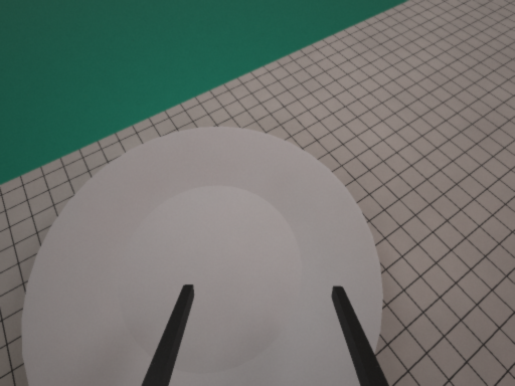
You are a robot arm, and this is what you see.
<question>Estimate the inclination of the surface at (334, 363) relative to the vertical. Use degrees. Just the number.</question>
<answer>69</answer>
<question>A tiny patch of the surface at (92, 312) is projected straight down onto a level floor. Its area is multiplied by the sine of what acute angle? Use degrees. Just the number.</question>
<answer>70</answer>
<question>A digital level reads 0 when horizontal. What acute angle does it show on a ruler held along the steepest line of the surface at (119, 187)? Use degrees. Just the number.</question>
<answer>21</answer>
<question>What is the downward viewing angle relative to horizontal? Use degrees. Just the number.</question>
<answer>63</answer>
